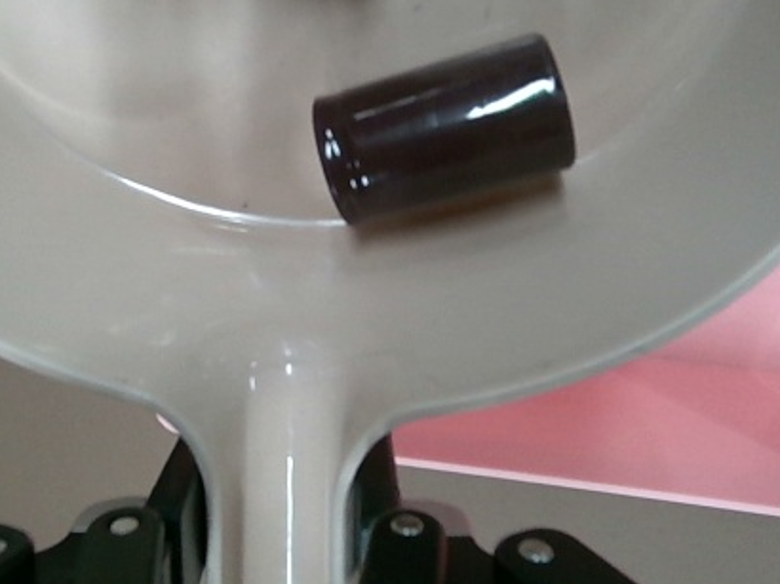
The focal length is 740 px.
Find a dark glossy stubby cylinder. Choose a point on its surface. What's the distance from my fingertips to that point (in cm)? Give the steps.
Where the fingertips would meet: pixel (283, 496), depth ≈ 16.4 cm
Dark glossy stubby cylinder: pixel (468, 124), depth ≈ 17.1 cm
Ahead = object depth − fingertip depth = 17.1 − 16.4 = 0.7 cm
Right of the fingertips ≈ 4.3 cm
Down from the fingertips ≈ -8.4 cm
Straight-line distance = √(ahead² + right² + down²) = √(0.7² + 4.3² + (-8.4)²) = 9.5 cm
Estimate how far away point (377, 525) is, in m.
0.118
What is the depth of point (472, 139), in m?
0.172
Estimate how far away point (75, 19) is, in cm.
18.1
